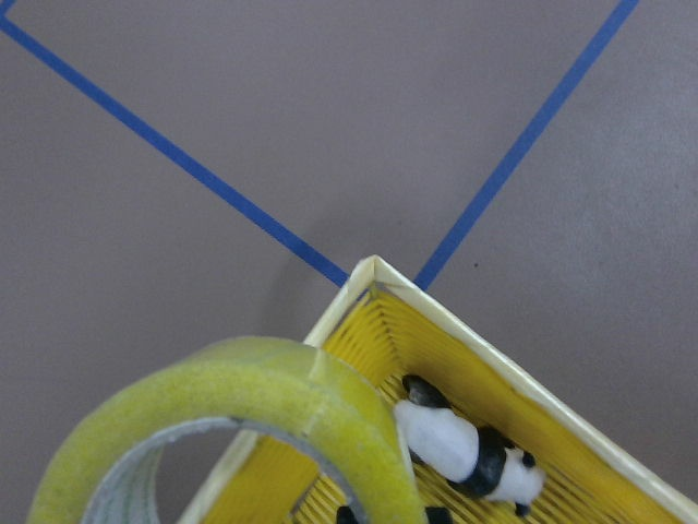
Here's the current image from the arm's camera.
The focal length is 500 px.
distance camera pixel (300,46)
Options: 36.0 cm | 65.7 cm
36.0 cm
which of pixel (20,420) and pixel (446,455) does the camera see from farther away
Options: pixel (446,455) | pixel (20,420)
pixel (20,420)
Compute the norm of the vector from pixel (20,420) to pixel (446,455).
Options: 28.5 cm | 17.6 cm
28.5 cm
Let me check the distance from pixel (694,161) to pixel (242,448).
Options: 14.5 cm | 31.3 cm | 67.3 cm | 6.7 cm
31.3 cm
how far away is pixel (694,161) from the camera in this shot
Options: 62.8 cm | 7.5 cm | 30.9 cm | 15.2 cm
30.9 cm
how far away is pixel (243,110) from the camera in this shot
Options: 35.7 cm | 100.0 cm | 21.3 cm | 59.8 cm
35.7 cm
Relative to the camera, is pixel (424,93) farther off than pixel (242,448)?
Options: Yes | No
Yes
